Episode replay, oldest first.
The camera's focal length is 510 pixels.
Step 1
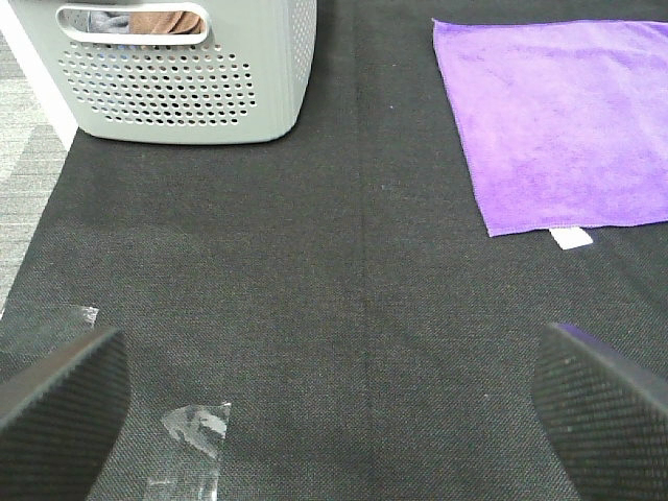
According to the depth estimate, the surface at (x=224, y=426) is 30.8 cm from the camera.
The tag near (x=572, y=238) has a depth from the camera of 39.4 cm.
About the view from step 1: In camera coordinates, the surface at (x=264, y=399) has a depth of 31.8 cm.
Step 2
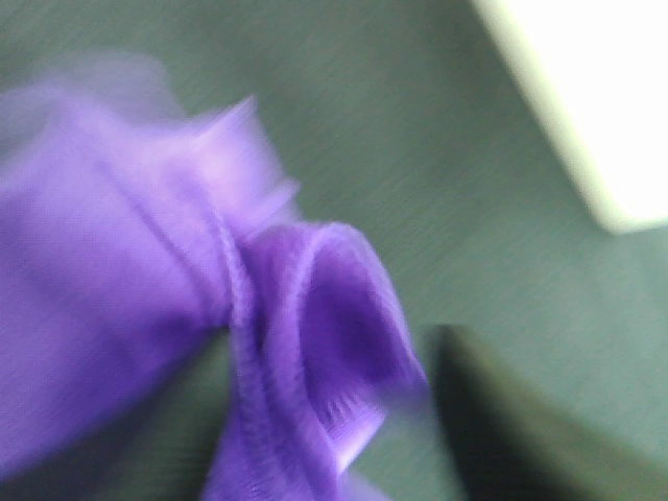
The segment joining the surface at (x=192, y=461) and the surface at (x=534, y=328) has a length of 26.2 cm.
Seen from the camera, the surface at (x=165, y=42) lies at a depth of 22.6 cm.
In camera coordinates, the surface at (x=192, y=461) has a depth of 10.1 cm.
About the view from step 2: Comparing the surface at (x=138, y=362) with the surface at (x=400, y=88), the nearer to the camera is the surface at (x=138, y=362).
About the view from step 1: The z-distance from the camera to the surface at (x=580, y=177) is 43.1 cm.
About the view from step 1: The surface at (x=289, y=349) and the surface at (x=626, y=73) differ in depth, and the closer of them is the surface at (x=289, y=349).
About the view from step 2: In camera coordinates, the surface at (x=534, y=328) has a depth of 31.5 cm.
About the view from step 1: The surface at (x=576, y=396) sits 10.4 cm from the camera.
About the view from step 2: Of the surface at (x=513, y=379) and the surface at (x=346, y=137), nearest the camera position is the surface at (x=513, y=379).
